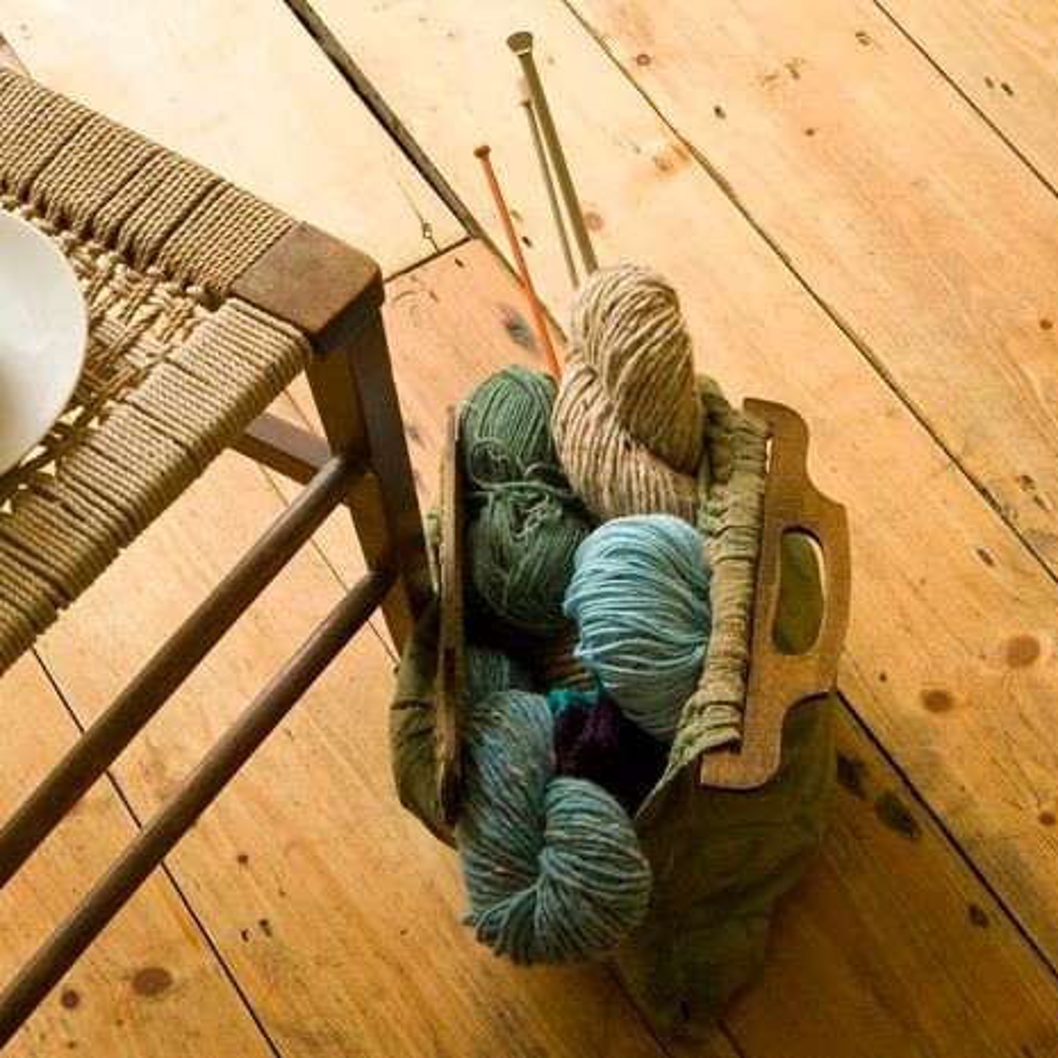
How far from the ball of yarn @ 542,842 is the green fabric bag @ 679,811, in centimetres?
About 6.7 centimetres, straight-line.
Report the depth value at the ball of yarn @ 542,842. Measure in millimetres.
1265 millimetres or so.
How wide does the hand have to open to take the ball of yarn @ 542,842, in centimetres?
8.1 centimetres or so.
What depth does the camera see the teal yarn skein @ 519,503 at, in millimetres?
1308 millimetres or so.
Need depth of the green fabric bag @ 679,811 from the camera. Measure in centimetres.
126.7 centimetres or so.
